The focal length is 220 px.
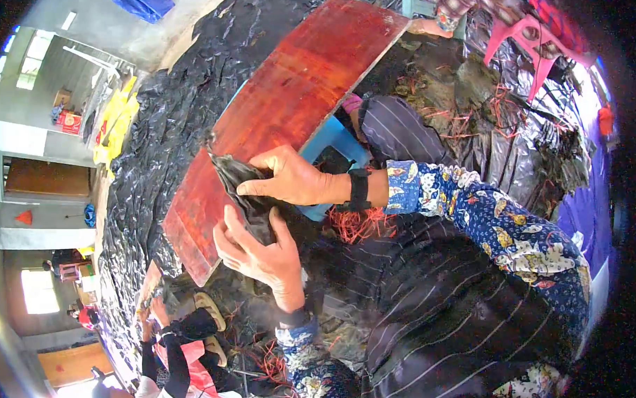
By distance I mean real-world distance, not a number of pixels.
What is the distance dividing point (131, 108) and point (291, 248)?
2.16 meters

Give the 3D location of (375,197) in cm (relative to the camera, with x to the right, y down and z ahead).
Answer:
(7.7, -0.2, 28.0)

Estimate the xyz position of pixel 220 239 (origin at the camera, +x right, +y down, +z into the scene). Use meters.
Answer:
(-0.134, 0.056, 0.272)

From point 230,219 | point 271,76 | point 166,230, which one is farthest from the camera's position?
point 166,230

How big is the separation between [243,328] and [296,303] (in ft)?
3.05

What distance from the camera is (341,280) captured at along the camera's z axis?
0.45 m

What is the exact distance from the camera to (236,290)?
0.98m

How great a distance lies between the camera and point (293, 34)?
0.44 m

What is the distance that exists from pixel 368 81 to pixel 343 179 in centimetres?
75.8

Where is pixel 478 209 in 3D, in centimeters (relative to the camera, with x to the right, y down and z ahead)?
(18.7, 1.2, 19.7)

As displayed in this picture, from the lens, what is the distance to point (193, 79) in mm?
1139

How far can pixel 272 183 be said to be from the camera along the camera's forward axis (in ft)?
0.89

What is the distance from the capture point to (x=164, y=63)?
50.10 inches

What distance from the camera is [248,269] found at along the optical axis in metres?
0.28

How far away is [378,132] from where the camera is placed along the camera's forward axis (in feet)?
1.40

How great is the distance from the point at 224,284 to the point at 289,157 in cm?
98.4

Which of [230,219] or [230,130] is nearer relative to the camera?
[230,219]

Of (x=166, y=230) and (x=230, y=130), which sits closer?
(x=230, y=130)

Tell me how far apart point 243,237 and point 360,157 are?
0.55 m

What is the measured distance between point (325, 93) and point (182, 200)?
46.8 cm

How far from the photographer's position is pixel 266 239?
1.013ft

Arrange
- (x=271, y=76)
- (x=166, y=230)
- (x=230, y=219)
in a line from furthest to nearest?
(x=166, y=230), (x=271, y=76), (x=230, y=219)

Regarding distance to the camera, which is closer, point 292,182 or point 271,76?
point 292,182
